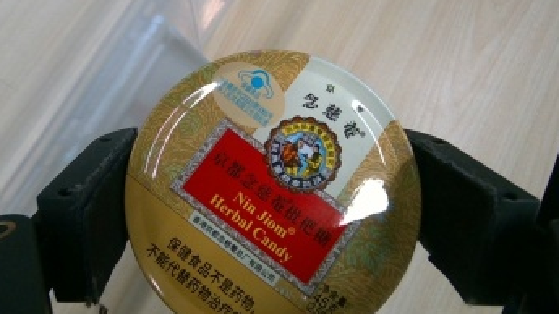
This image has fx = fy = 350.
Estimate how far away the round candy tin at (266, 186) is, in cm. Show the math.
Physical size ≈ 6.7 cm
Edges: (127, 186), (418, 186)
Size in pixels = 418 - 127 = 291 px
Distance from the camera = focal length · physical size / size in pixels = 350 · 6.7 / 291 = 8.1 cm
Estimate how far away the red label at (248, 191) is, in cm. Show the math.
Physical size ≈ 3.5 cm
Edges: (204, 157), (327, 252)
Size in pixels = √((327 - 204)² + (252 - 157)²) = 155 px
Distance from the camera = focal length · physical size / size in pixels = 350 · 3.5 / 155 = 7.9 cm
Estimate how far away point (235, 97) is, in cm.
8.1
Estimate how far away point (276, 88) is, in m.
0.082
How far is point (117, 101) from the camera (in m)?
0.225
